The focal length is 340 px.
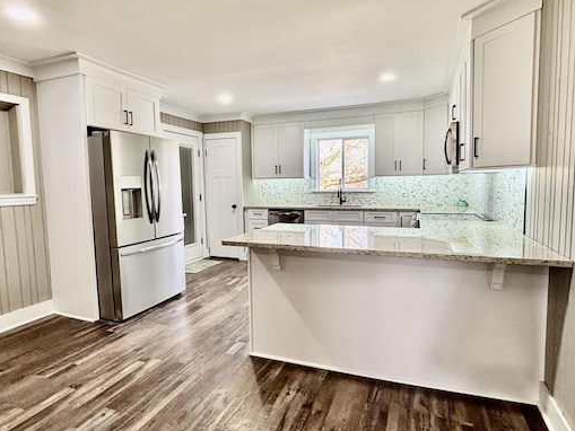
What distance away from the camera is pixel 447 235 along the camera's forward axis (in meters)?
2.36

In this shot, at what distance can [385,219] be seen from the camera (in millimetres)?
4716

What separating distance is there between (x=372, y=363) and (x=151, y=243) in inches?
96.2

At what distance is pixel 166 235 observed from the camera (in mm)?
3771

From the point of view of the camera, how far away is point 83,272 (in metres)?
3.27

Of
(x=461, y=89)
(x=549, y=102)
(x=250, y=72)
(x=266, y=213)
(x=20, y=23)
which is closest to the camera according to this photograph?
(x=549, y=102)

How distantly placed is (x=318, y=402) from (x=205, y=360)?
944 mm

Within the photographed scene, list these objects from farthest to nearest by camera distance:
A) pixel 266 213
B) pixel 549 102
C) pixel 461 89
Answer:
pixel 266 213, pixel 461 89, pixel 549 102

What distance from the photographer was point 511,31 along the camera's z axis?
210 centimetres

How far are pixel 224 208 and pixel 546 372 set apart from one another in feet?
15.6

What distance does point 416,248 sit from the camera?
1.93m

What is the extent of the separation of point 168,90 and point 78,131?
1.28 meters

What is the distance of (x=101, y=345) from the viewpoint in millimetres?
2801

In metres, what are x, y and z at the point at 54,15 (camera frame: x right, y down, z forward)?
(-1.54, -1.32, 2.22)

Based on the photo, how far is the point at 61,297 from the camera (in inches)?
135

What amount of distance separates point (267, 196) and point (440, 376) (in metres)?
4.39

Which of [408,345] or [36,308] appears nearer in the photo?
[408,345]

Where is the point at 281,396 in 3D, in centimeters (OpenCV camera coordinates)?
(-4, 111, 209)

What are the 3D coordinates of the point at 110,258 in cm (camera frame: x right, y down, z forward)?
(-166, 41, 319)

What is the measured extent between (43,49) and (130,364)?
2639mm

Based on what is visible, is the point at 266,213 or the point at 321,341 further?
the point at 266,213

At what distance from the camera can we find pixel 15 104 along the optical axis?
3.10 metres

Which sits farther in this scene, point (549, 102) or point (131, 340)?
point (131, 340)
